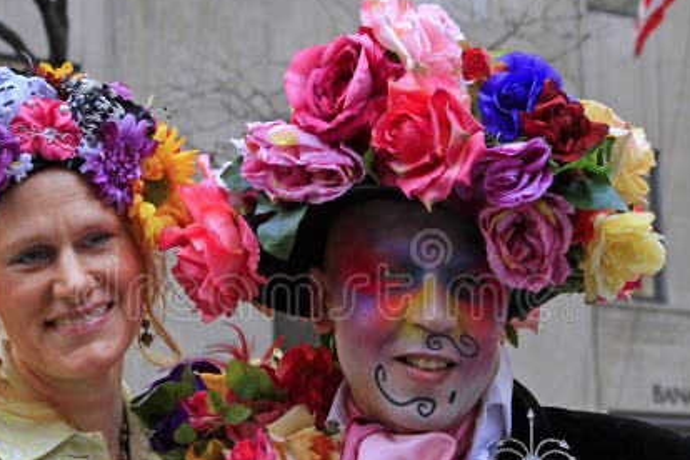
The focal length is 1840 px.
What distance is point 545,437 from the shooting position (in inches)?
138

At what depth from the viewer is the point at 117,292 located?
3.50 m

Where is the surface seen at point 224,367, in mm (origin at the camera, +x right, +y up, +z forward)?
(-255, -290, 3871)

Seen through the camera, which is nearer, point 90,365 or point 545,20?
point 90,365

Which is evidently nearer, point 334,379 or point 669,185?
point 334,379

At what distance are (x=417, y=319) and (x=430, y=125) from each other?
38 centimetres

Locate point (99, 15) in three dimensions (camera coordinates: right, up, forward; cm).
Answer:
(-214, 186, 1603)

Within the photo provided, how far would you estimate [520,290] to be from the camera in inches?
142

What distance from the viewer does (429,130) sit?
10.9 ft

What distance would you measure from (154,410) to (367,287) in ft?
1.87

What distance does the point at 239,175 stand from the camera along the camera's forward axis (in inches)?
141

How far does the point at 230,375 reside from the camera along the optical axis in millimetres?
3779

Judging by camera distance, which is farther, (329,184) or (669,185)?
(669,185)

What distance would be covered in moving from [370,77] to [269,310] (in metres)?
0.62

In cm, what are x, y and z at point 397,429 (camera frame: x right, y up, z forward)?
(10, -38, 348)

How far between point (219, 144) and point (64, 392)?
12469 mm

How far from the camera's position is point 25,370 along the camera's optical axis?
3518mm

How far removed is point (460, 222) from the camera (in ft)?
11.5

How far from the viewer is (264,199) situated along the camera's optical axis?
11.6ft

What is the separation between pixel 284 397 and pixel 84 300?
1.78 ft

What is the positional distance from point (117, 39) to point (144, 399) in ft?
41.3
